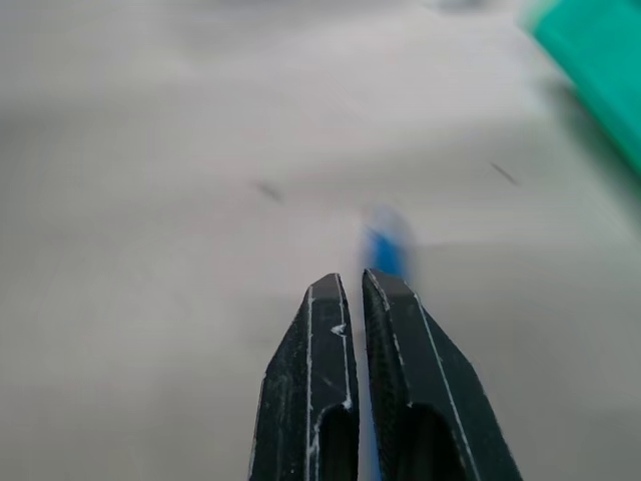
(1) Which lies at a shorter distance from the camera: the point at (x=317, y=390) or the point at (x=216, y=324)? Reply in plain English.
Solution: Of the point at (x=317, y=390) and the point at (x=216, y=324), the camera is closer to the point at (x=317, y=390).
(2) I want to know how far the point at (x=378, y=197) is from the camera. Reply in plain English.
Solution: Seen from the camera, the point at (x=378, y=197) lies at a depth of 0.139 m.
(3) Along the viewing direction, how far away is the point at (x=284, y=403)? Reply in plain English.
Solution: Measured from the camera, the point at (x=284, y=403) is 0.060 m away.
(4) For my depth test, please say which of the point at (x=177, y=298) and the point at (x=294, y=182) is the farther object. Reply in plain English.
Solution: Of the point at (x=177, y=298) and the point at (x=294, y=182), the more distant from the viewpoint is the point at (x=294, y=182).
